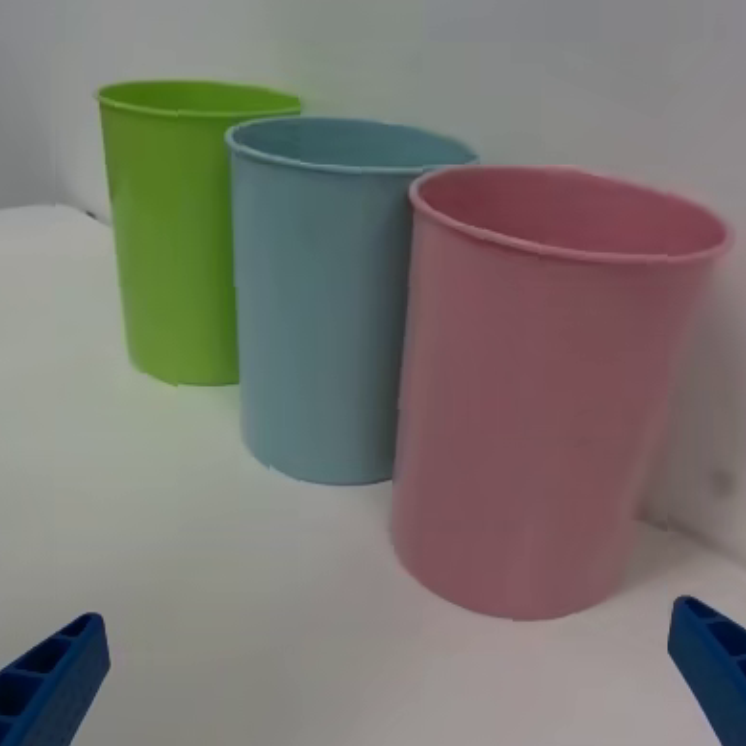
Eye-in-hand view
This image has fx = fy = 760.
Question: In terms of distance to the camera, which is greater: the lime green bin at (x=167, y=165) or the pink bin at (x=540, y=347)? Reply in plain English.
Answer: That's the lime green bin.

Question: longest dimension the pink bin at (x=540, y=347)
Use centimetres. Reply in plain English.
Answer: Approximately 26.5 centimeters.

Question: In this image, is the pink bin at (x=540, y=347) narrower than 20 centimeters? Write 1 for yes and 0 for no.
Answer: 1

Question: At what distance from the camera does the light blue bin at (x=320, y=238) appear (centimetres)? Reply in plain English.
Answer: I'd estimate 44.2 centimeters.

